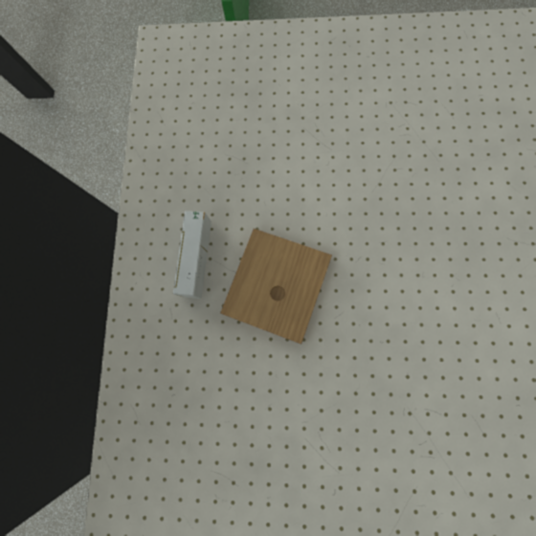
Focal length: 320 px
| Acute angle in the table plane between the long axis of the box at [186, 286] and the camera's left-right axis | 85° |
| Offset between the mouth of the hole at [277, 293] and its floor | 0.5 centimeters |
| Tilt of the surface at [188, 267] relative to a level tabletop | 0° |
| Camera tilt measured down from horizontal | 79° |
